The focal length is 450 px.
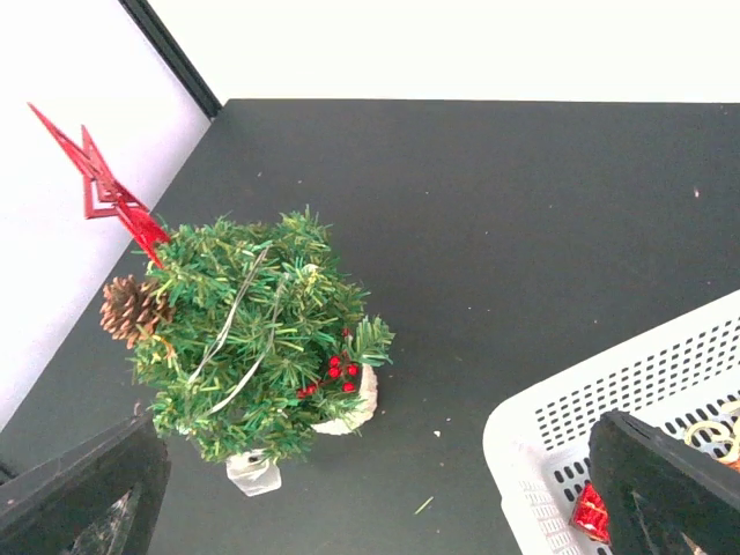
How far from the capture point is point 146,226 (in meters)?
0.250

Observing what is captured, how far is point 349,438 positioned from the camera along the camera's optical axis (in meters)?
0.478

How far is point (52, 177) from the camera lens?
0.701 m

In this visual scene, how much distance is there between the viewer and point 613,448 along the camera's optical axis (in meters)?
0.085

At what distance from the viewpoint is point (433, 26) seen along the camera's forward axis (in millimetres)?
601

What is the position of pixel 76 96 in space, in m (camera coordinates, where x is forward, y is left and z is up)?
(0.711, 0.459, 0.290)

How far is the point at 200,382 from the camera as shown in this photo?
0.288 metres

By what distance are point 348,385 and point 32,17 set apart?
71.7cm

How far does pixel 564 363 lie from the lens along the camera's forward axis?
0.446m

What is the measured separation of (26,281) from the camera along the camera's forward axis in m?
0.692

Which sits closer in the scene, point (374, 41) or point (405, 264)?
point (405, 264)

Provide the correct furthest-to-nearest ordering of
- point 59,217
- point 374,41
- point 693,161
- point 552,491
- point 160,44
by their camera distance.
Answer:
point 160,44 > point 59,217 > point 374,41 > point 693,161 > point 552,491

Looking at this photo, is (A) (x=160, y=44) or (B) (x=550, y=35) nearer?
(B) (x=550, y=35)

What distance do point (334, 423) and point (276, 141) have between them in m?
0.516

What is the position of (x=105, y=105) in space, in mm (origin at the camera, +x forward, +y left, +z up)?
(752, 436, 291)

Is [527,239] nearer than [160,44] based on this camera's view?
Yes

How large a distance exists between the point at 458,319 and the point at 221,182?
0.486 meters

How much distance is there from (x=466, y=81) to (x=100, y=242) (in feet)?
2.180

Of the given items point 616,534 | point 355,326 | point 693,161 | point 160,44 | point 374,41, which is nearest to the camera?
point 616,534

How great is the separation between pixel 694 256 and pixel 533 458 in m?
0.268

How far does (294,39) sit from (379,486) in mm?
653

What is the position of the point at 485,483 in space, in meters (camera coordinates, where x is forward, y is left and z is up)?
(0.415, -0.110, -0.189)

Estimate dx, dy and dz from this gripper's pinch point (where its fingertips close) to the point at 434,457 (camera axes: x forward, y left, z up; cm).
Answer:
(34.6, -6.4, -14.1)

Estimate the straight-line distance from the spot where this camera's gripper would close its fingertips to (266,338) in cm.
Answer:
19.7

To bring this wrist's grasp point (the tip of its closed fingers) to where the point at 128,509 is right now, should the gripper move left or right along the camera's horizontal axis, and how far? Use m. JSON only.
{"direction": "left", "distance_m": 0.047}

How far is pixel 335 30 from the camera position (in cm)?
66.8

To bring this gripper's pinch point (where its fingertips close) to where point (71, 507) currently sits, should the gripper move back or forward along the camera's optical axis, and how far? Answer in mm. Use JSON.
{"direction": "back", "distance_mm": 29}
